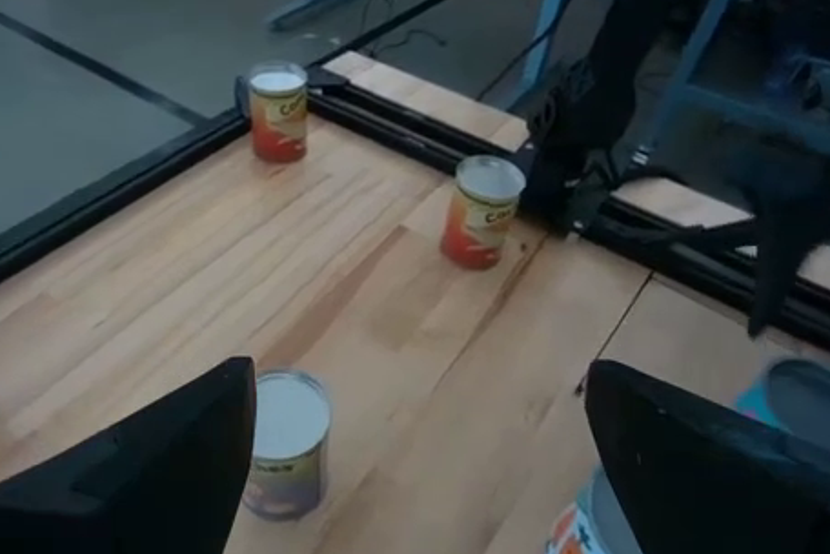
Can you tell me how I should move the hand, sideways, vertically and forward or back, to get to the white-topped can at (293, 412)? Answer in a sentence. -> Expressed in the hand's own frame, the displacement to the white-topped can at (293, 412) is 0.065m to the left, 0.153m down and 0.238m forward.
